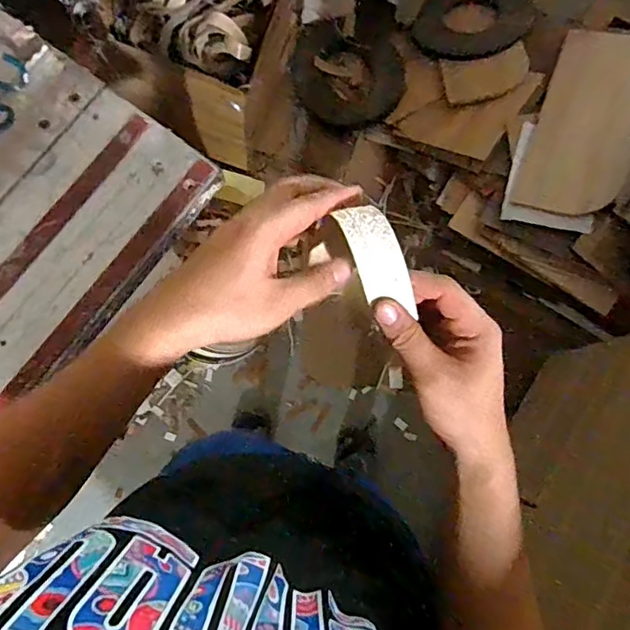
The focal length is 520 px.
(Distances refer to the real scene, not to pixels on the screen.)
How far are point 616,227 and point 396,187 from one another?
615 millimetres

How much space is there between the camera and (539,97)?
1.372 metres

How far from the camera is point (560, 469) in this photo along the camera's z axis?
3.360 ft

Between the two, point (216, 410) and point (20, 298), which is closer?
point (20, 298)

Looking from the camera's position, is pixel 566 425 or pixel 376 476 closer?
pixel 376 476

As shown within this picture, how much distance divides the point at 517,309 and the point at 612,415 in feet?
1.592

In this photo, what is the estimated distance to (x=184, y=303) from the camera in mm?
356

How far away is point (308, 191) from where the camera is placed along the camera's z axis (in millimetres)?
401

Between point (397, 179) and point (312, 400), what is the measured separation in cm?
70.6

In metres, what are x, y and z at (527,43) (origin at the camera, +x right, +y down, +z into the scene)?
(0.580, -0.742, 1.445)

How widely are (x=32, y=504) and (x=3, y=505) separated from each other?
0.059ft

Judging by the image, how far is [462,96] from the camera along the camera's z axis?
147.5 centimetres

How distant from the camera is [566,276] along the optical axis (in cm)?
130.1

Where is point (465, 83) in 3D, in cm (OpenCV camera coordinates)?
(42.1, -64.9, 147.7)

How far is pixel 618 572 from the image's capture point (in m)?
0.744

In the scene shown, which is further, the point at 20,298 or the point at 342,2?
the point at 342,2

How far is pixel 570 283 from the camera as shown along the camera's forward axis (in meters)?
1.292

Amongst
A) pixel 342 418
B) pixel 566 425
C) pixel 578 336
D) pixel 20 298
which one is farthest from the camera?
pixel 342 418

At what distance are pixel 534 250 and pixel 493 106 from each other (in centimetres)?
42.3

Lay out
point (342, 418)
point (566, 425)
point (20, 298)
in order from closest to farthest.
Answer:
1. point (20, 298)
2. point (566, 425)
3. point (342, 418)

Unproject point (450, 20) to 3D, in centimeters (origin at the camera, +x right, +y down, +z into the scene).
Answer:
(39.3, -86.1, 154.1)

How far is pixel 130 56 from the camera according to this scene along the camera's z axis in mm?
1246

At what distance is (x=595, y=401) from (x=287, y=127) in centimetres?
112.4
